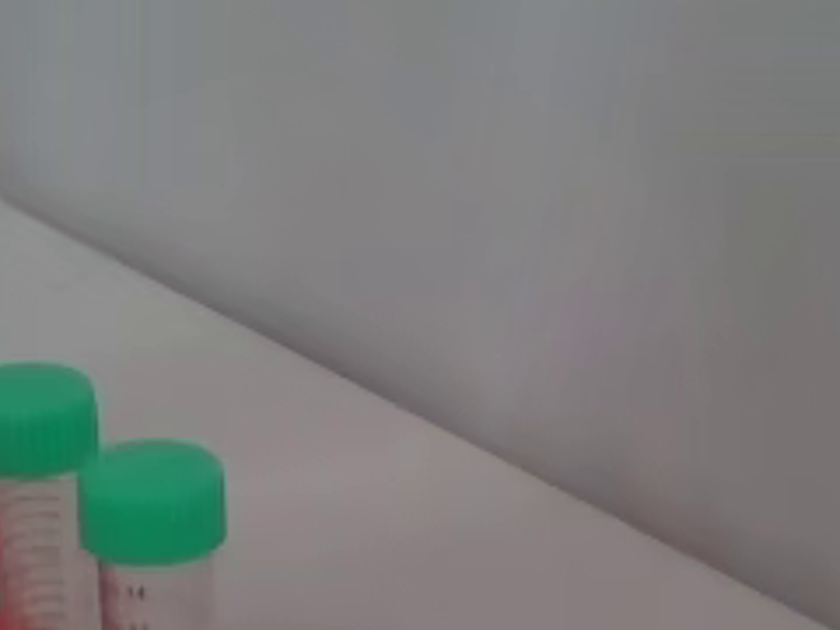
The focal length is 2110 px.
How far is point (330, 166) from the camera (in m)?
0.619
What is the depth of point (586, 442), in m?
0.578
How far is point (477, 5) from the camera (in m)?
0.551
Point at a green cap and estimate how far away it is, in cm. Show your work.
Location: (152, 498)
Edges: (82, 504), (225, 504)
Size in pixels = 225 - 82 = 143 px
Actual size ≈ 2.0 cm
Distance from the camera = focal length · actual size / size in pixels = 2110 · 2.0 / 143 = 29.5 cm
